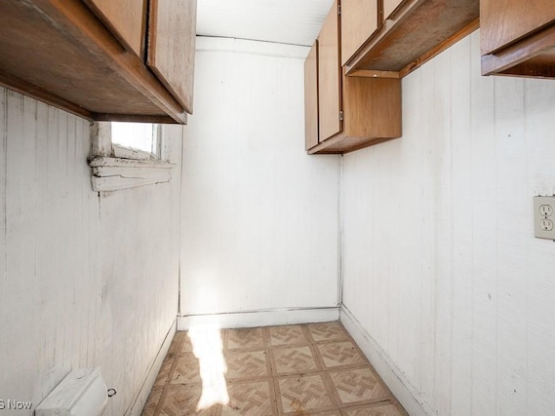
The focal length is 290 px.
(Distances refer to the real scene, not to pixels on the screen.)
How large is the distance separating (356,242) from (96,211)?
177cm

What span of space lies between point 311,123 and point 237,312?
1.71 meters

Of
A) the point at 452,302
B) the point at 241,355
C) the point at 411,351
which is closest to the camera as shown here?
the point at 452,302

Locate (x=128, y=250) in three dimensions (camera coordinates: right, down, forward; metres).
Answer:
(-0.70, 0.20, 1.40)

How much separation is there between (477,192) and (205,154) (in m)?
2.02

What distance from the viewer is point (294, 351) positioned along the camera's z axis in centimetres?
214

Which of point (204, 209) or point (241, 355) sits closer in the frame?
point (241, 355)

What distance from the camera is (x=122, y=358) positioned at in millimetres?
1326

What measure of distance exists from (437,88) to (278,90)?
1.56 metres

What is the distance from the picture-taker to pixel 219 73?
2500mm

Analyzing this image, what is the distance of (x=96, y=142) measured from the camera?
1.09m

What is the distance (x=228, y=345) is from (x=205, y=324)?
0.36 m

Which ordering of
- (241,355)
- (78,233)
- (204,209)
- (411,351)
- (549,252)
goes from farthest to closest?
(204,209), (241,355), (411,351), (78,233), (549,252)

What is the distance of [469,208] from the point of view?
1091 millimetres

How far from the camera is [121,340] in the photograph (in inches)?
51.8

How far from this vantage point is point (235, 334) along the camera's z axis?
2408 millimetres

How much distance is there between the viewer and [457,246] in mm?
1158

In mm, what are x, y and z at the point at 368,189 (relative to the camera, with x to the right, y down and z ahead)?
(645, -132, 2019)

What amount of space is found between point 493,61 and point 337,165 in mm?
1995

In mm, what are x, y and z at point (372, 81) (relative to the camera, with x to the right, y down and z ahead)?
(508, -678, 1524)

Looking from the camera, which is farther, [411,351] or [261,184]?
[261,184]

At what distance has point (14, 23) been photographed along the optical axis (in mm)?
446

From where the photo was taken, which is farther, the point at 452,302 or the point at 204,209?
the point at 204,209
